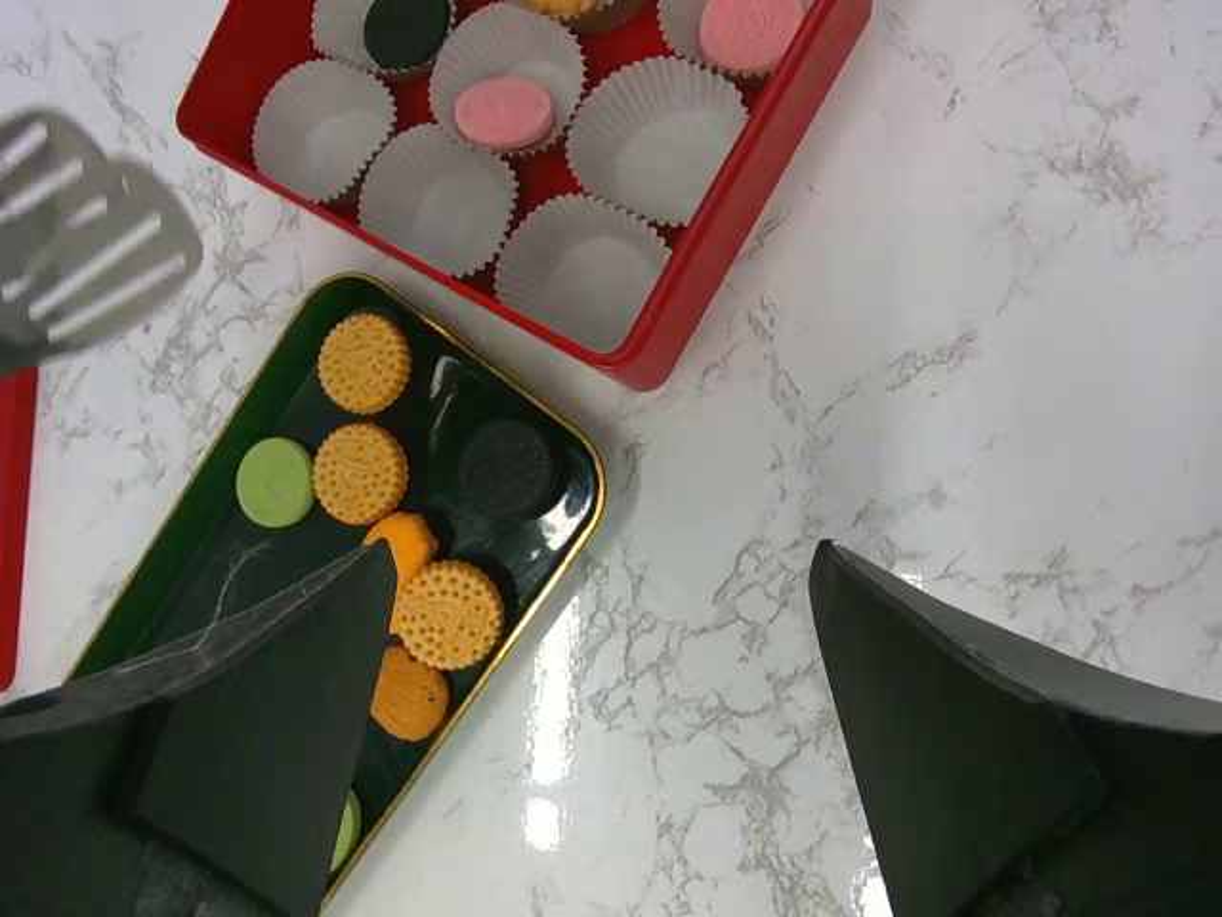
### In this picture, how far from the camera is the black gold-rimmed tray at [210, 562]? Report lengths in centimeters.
38.4 centimeters

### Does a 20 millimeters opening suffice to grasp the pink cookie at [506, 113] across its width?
no

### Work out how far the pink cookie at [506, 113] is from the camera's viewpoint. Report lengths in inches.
13.2 inches

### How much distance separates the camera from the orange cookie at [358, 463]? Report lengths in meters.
0.350 meters

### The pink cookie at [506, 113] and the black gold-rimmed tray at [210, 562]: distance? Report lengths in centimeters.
26.8 centimeters

